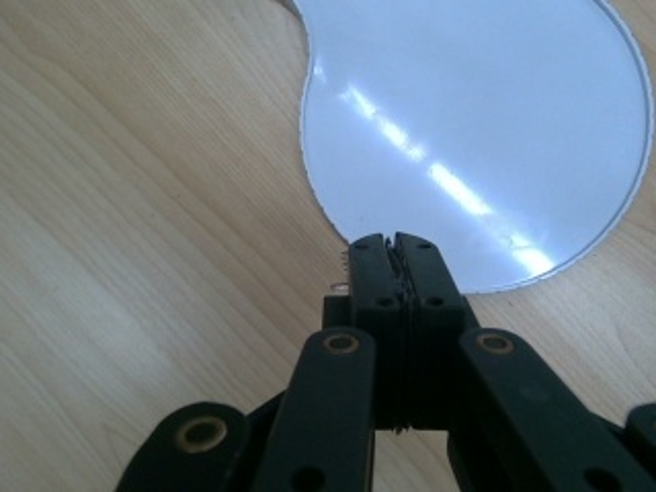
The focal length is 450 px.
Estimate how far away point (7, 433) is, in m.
0.253
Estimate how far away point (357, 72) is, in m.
0.221
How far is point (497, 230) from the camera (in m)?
0.215
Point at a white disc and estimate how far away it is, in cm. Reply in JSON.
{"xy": [478, 105], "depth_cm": 21.7}
